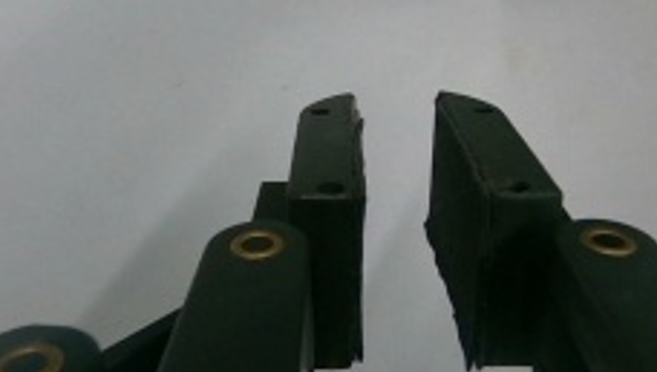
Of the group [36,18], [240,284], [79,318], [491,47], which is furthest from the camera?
[491,47]

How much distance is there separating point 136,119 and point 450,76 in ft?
0.26

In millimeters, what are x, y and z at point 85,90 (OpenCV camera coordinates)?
(-56, -22, 145)

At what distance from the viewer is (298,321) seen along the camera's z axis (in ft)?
0.21

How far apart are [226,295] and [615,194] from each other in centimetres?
12.6

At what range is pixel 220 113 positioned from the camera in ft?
0.49

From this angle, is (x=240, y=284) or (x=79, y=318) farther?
(x=79, y=318)

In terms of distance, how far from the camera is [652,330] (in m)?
0.06

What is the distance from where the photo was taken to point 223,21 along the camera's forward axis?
15.9cm

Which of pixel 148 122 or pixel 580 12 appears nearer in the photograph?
pixel 148 122

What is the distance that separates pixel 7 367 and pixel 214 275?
0.86 inches

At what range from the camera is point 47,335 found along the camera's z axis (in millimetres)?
64

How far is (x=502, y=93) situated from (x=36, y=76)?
11.5 cm

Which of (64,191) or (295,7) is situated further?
(295,7)

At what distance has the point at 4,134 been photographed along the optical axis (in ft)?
0.45

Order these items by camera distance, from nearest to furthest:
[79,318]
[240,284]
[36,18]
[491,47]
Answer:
[240,284] → [79,318] → [36,18] → [491,47]

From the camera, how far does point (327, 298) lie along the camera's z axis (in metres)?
0.09

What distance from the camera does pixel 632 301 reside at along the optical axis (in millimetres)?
64

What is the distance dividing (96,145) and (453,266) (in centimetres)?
8.7

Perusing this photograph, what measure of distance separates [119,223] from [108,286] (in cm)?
1.4

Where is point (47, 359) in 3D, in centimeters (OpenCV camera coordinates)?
(-2.7, 1.7, 6.1)

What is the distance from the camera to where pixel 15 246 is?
0.422ft

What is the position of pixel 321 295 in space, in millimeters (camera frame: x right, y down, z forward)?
(-1, 15, 85)
